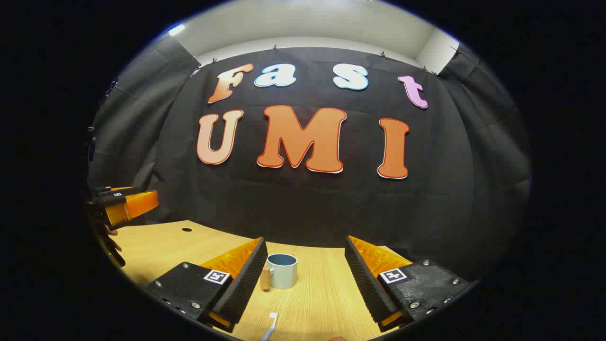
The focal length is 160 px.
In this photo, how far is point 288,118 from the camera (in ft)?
2.01

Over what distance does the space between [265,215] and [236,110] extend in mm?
592

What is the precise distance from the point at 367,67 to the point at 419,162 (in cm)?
64.1

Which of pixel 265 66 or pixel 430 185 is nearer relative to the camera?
pixel 430 185

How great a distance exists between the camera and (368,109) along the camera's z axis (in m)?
0.58

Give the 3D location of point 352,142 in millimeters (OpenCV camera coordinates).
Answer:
(201, -148, 586)

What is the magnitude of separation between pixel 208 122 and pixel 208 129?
0.04 m

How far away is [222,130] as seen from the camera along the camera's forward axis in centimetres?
65.1

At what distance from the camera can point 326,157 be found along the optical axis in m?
0.60

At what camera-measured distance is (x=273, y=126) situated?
0.62 m

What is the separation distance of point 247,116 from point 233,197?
0.44 m

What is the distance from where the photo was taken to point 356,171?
1.934 feet

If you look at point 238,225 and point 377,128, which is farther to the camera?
point 238,225

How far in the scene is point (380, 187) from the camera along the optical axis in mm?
577

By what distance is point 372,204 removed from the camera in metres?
0.59

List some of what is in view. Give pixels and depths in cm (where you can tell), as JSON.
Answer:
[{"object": "cup", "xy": [282, 271], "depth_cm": 27.5}, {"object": "booth wall", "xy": [303, 209], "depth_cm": 62.5}, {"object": "toothbrush", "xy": [266, 336]}]

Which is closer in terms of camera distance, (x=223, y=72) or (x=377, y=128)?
(x=377, y=128)

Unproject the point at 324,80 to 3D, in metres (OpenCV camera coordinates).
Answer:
(0.099, -0.524, 0.607)
